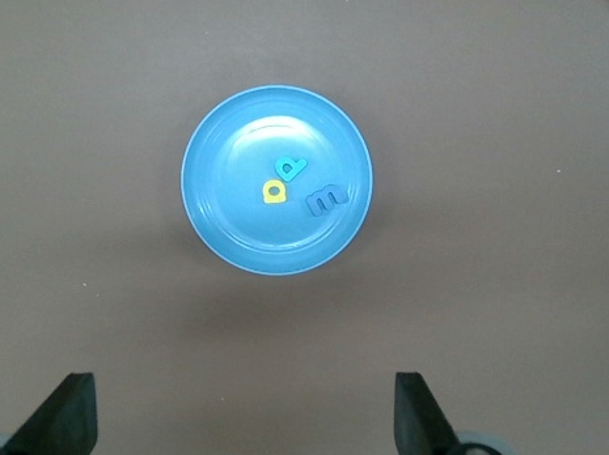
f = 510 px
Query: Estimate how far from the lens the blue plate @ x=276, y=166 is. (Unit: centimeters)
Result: 53.8
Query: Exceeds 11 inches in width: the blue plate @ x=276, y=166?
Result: no
